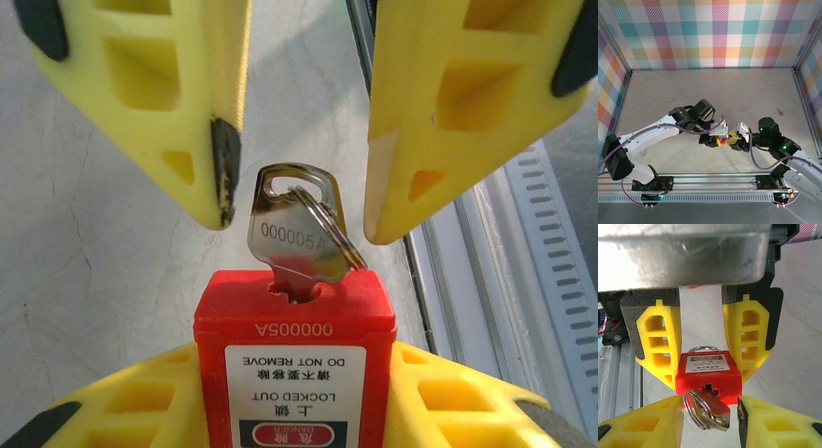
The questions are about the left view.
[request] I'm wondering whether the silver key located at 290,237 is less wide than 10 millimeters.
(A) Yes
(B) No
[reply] B
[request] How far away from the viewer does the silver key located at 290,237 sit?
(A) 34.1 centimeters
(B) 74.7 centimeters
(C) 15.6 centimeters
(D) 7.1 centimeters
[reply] D
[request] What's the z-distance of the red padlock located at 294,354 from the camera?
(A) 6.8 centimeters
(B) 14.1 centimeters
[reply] A
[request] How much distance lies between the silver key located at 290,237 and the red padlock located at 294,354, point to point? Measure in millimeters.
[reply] 22 millimeters
